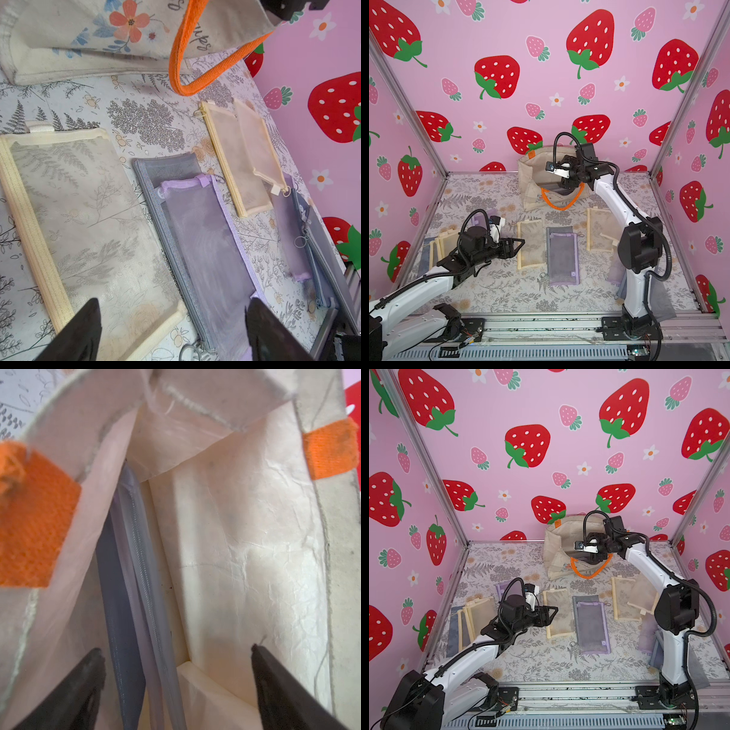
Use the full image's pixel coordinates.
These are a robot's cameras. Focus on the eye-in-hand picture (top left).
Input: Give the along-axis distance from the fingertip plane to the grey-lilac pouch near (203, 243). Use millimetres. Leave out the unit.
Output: 166
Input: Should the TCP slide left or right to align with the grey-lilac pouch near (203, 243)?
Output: right
